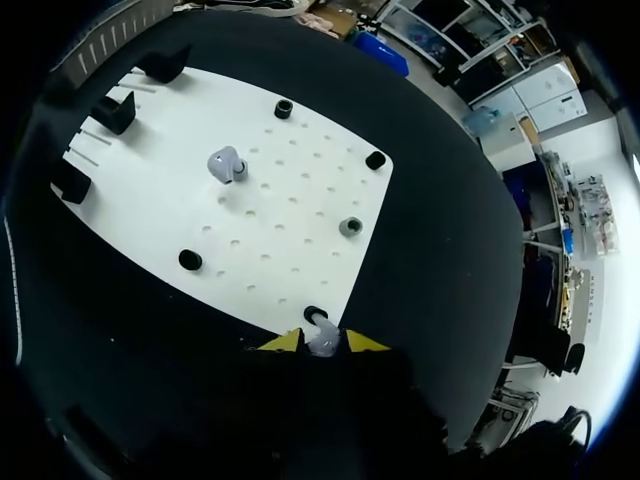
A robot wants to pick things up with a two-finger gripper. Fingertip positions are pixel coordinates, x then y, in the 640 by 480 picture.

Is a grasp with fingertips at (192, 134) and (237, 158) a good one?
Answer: No

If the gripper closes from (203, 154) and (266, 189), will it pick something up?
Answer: Yes

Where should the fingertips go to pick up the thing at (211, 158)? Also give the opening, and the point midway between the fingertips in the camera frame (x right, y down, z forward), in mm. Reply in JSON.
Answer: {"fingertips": [[203, 165], [256, 189]], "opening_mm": 38, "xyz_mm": [-56, -44, 109]}

